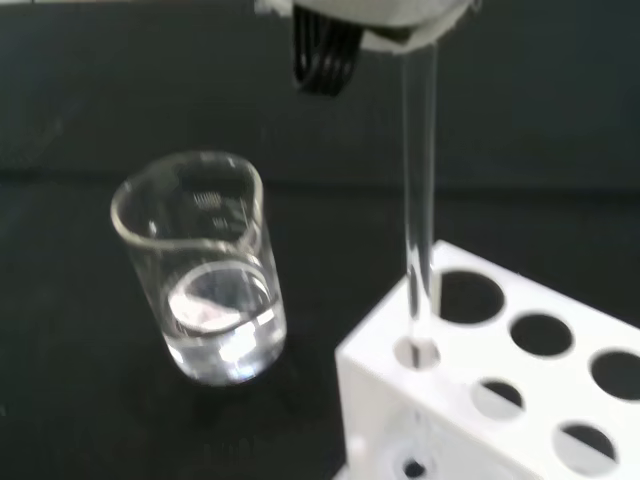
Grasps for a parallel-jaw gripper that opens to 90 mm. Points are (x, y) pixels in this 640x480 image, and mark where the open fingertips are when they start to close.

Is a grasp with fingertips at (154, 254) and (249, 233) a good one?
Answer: No

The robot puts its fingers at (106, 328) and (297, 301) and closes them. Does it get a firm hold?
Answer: No

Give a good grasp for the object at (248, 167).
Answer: [[107, 271], [290, 218]]

